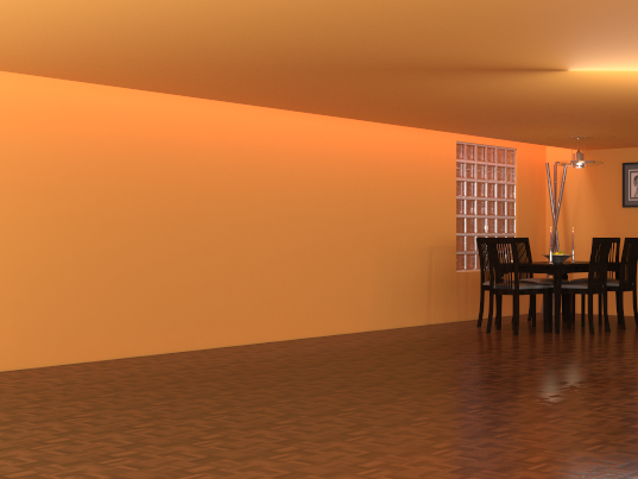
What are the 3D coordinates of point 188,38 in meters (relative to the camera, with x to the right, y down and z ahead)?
(-0.60, -0.92, 4.93)

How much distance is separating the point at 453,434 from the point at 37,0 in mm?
2363

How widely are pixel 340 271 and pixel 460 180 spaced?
193 cm

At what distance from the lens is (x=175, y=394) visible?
547cm

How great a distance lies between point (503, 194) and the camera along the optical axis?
10.6 m

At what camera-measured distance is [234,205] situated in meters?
7.85

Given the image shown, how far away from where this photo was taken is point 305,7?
13.9 feet

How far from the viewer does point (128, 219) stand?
23.5 ft

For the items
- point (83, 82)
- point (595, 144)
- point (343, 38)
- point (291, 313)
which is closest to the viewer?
point (343, 38)

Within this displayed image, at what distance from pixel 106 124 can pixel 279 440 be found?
11.3 feet

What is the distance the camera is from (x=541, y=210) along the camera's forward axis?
11074 millimetres

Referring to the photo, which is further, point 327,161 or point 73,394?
point 327,161

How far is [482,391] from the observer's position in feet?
17.7

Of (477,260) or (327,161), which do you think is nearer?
(327,161)

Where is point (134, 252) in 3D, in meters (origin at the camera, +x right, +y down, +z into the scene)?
(-1.22, 0.09, 7.19)

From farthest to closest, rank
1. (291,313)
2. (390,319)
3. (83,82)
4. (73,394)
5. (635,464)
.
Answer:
(390,319) → (291,313) → (83,82) → (73,394) → (635,464)

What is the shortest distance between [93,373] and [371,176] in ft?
11.4

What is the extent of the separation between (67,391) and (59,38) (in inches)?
71.8

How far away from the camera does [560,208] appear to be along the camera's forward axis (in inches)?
435

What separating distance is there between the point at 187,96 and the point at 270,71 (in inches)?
69.3

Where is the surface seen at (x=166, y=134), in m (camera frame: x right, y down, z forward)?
(-1.04, -0.72, 7.38)

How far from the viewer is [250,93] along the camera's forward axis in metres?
6.77
